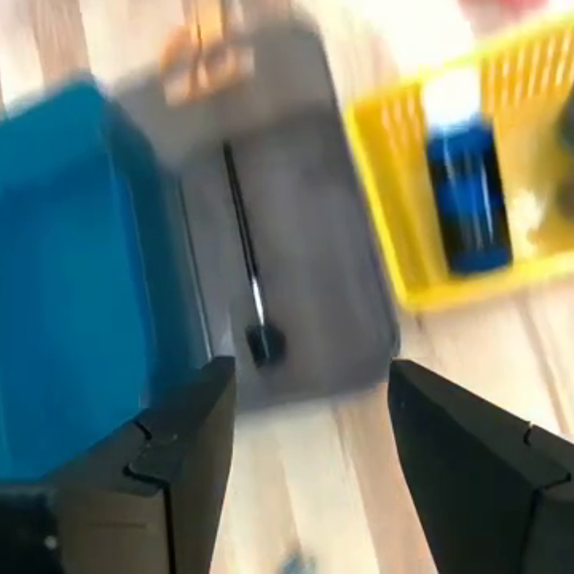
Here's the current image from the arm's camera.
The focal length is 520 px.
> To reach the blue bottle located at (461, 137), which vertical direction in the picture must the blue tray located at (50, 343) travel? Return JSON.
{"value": "up"}
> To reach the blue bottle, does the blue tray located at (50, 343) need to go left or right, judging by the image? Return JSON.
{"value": "right"}
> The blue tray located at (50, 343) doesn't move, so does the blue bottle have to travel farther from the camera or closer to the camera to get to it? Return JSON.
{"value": "farther"}
